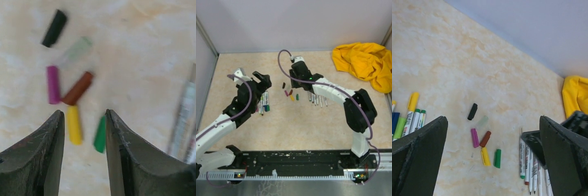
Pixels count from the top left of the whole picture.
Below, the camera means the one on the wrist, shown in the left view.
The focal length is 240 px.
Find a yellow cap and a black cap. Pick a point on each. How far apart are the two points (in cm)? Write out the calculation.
Yellow cap: at (73, 124), depth ≈ 25.5 cm
Black cap: at (54, 28), depth ≈ 25.5 cm
Difference across the image ≈ 10.5 cm
Depth difference = 25.5 - 25.5 = 0.0 cm
Distance = sqrt(difference across the image^2 + depth difference^2) = sqrt(10.5^2 + 0.0^2) = 10.5 cm
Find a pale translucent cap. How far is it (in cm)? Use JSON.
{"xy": [75, 51], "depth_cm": 26.0}
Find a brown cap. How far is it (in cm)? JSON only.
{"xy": [80, 87], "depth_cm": 25.3}
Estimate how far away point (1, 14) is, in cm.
27.4
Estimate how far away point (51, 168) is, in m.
0.09
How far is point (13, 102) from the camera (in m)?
0.27
